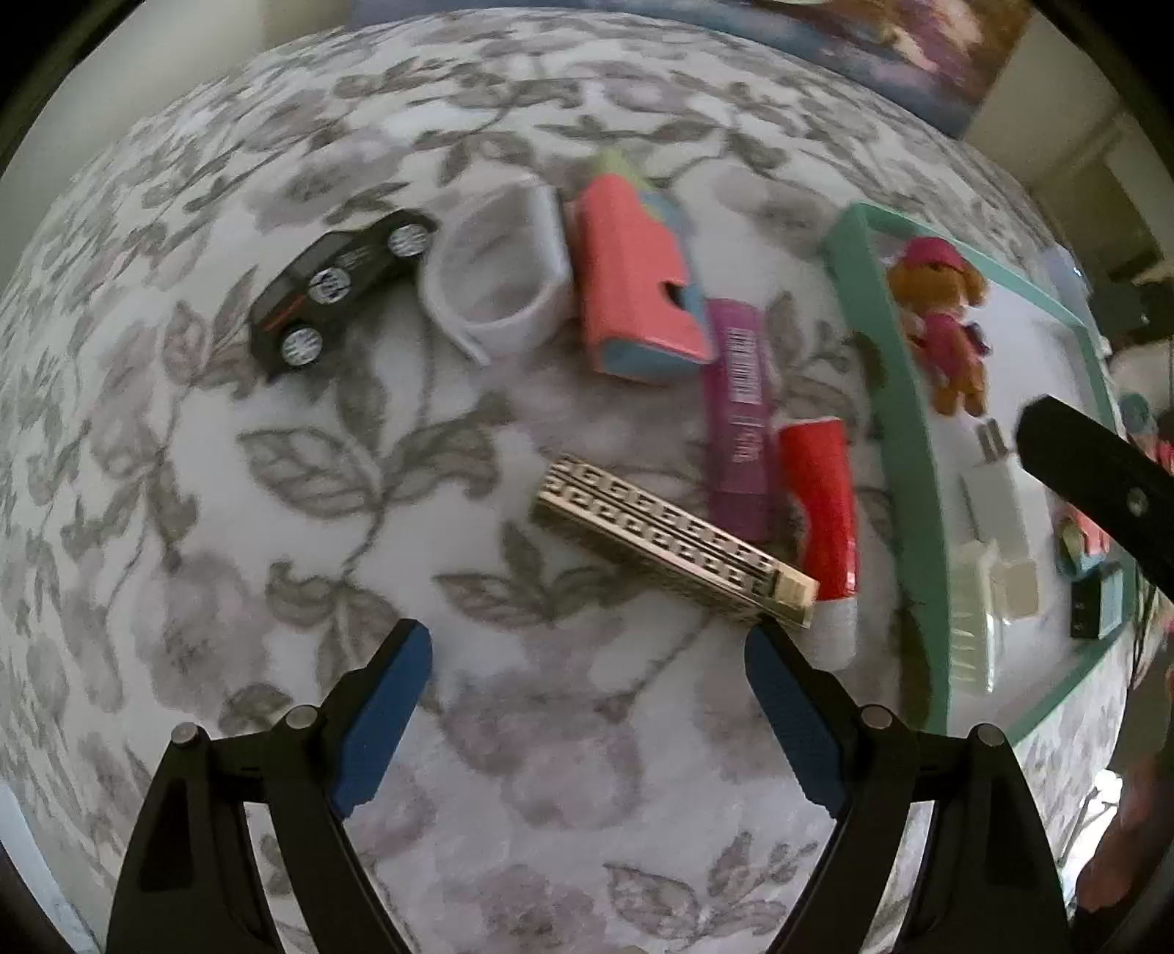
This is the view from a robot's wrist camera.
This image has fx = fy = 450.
Q: Turn the image a quarter turn counterclockwise. Which of the gold patterned bar or the black toy car would then be further left?
A) the black toy car
B) the gold patterned bar
A: A
Q: Going sideways from the right border of the picture to the gold patterned bar, would the path cross the black toy car's horizontal position?
A) yes
B) no
A: B
Q: Which way should the camera pan to push the black toy car out of the frame as quickly as possible: right or left?
A) right
B) left
A: A
Q: With y measured upward from the image's bottom edge, which of the gold patterned bar or the black toy car comes first when sorting by y descending?
A) the black toy car
B) the gold patterned bar
A: A
